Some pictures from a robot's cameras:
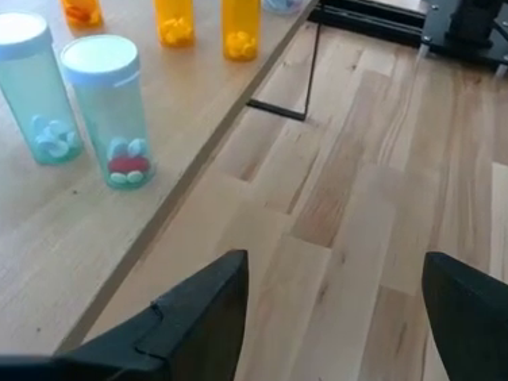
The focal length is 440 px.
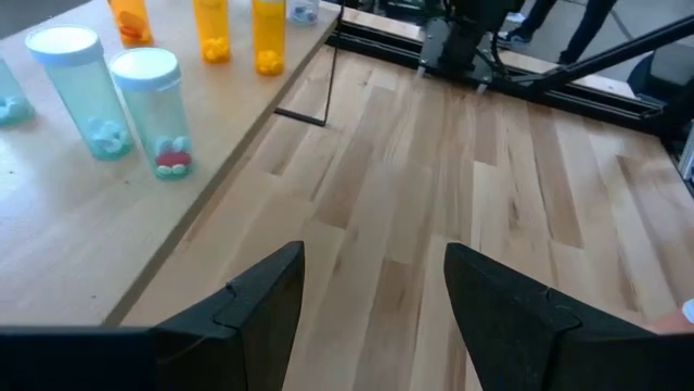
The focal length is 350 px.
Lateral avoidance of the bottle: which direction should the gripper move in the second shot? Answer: right
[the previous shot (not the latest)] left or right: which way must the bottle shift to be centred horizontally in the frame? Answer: right
